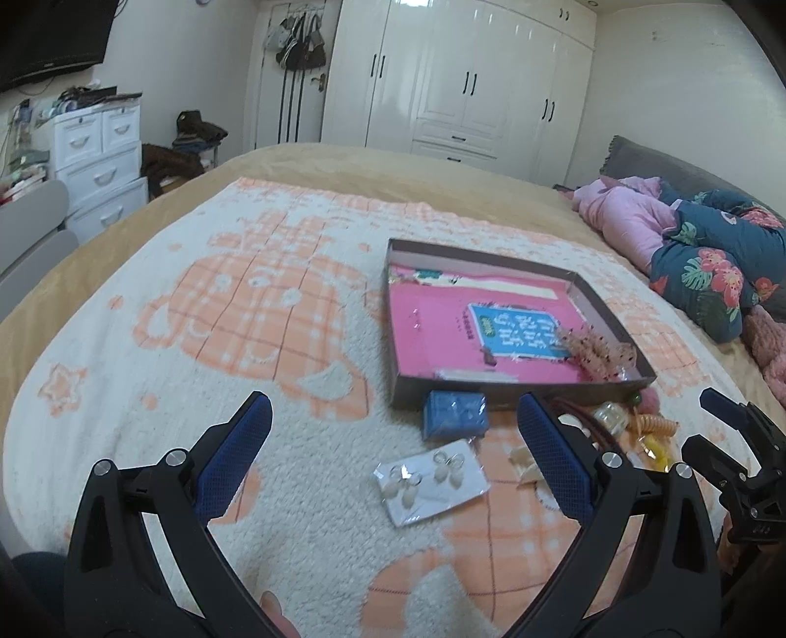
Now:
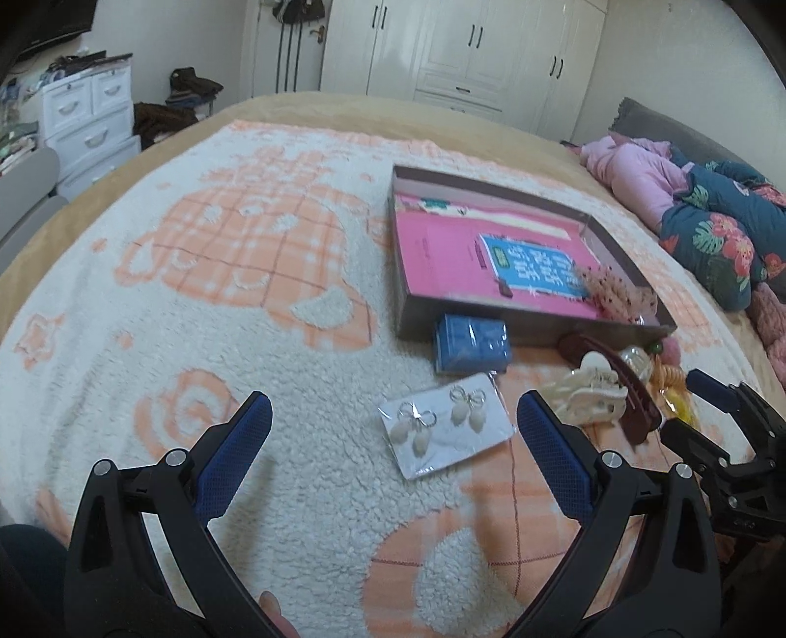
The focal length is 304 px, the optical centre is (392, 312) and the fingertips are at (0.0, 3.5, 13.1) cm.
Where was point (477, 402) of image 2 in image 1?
[456, 464]
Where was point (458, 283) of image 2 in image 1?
[446, 356]
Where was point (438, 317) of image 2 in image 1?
[426, 392]
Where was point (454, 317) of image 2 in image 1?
[438, 393]
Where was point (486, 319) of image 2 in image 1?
[467, 393]
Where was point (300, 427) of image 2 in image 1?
[310, 484]
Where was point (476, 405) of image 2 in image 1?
[455, 466]
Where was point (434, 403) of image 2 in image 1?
[420, 466]
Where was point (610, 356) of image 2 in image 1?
[583, 416]
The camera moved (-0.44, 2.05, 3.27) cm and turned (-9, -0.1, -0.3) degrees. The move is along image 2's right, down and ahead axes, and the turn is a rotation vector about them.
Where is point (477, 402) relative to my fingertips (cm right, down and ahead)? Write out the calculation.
Match in image 1: (456, 464)
Lens distortion: too large to triangulate
Estimated depth ≈ 14.8 cm
Right of the camera ≈ 4.4 cm
Down from the camera ≈ 4.6 cm
Offset = (right, down, depth) - fingertips = (4.4, 4.6, 14.8) - (0.0, 3.5, 13.1) = (4.4, 1.1, 1.7) cm
Is that point where the fingertips would close? maybe
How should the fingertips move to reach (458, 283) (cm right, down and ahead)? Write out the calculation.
Match in image 1: (446, 356)
Lens distortion: small
Without the rotation = (446, 356) rotated by (9, 0.1, 0.3) degrees = (446, 308)
Parallax in y = 308 - 283 = 25 px
Pixels from centre = 308 - 312 = -4 px
Depth = (focal length · move down - pixels from centre · move ahead) / parallax = (304 · 2.05 - (-4) · 3.27) / 25 = (623.2 - (-13.08)) / 25 = 636.28 / 25 = 25.5 cm
Right of the camera = (x - centre x) · depth / focal length = (458 - 392) · 25.5 / 304 = 5.5 cm
Down from the camera = (y - centre y) · depth / focal length = (283 - 312) · 25.5 / 304 = -2.4 cm
Offset = (right, down, depth) - fingertips = (5.5, -2.4, 25.5) - (0.0, 3.5, 13.1) = (5.5, -5.9, 12.4) cm
Is that point where the fingertips would close? no
